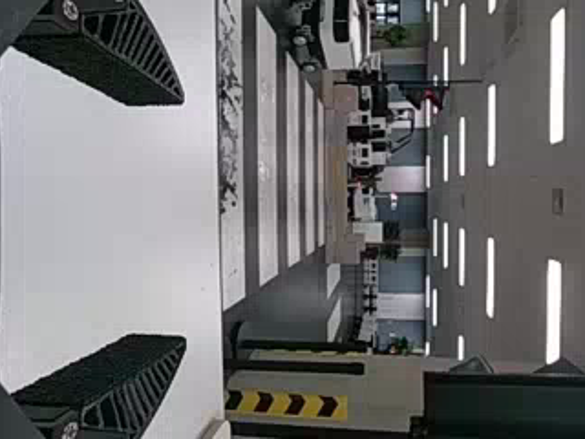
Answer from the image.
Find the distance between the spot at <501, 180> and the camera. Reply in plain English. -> The camera sees the spot at <501, 180> at a depth of 5.468 m.
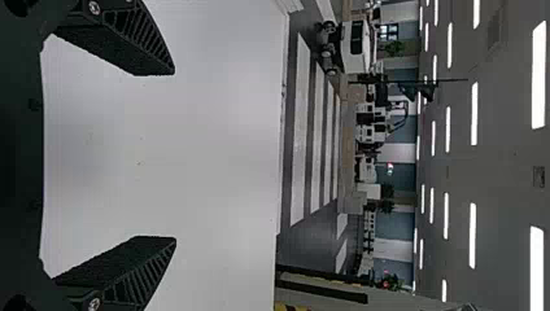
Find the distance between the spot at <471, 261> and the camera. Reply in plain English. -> The camera sees the spot at <471, 261> at a depth of 5.354 m.
